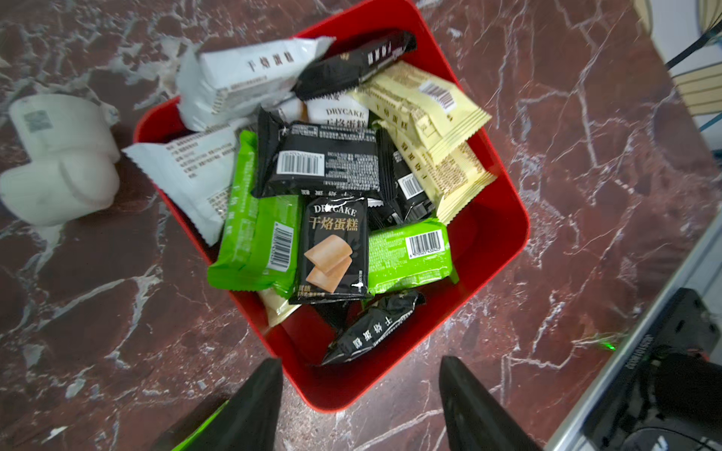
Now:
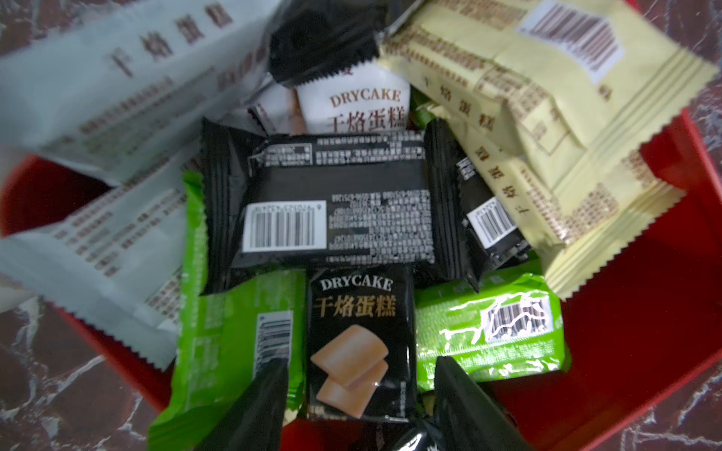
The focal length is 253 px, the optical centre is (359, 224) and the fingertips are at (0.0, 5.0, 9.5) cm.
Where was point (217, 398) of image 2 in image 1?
[250, 259]
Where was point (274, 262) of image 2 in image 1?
[293, 182]
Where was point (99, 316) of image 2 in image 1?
[180, 201]
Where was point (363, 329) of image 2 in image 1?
[338, 237]
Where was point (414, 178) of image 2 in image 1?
[370, 149]
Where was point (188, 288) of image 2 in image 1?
[239, 193]
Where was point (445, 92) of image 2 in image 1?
[386, 112]
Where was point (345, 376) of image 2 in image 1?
[325, 265]
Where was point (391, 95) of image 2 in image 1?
[359, 114]
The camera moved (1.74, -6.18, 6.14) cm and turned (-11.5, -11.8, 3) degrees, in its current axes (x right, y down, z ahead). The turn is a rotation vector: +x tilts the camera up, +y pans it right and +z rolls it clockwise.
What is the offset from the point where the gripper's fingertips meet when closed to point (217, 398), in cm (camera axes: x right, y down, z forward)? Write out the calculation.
Same point in image 1: (250, 259)
Lens distortion: small
Corrected for the turn = (250, 259) rotated by (11.5, 11.8, -3) degrees = (309, 211)
Shift in y = 211 - 398 = -187 px
Pixels from centre = 211 - 224 = -13 px
Depth = (focal length × move down - pixels from centre × move ahead) / shift = (253 × (-6.18) - (-13) × 6.14) / (-187) = (-1563.54 - (-79.82)) / (-187) = -1483.72 / (-187) = 7.9 cm
Right of the camera ≈ -4.5 cm
Down from the camera ≈ 5.1 cm
From the fingertips = (right, down, depth) - fingertips = (-4.5, 5.1, 7.9) - (0.0, 5.0, 9.5) = (-4.5, 0.1, -1.6) cm
Between the fingers? maybe
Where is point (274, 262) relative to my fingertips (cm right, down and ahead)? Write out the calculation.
Same point in image 1: (293, 182)
Lens distortion: small
Corrected for the turn = (293, 182) rotated by (11.5, 11.8, -3) degrees = (341, 132)
Shift in y = 132 - 262 = -130 px
Pixels from centre = 132 - 224 = -92 px
Depth = (focal length × move down - pixels from centre × move ahead) / shift = (253 × (-6.18) - (-92) × 6.14) / (-130) = (-1563.54 - (-564.88)) / (-130) = -998.66 / (-130) = 7.7 cm
Right of the camera = (x - centre x) × depth / focal length = (274 - 359) × 7.7 / 253 = -2.6 cm
Down from the camera = (y - centre y) × depth / focal length = (262 - 224) × 7.7 / 253 = 1.2 cm
From the fingertips = (right, down, depth) - fingertips = (-2.6, 1.2, 7.7) - (0.0, 5.0, 9.5) = (-2.6, -3.8, -1.8) cm
Between the fingers? no
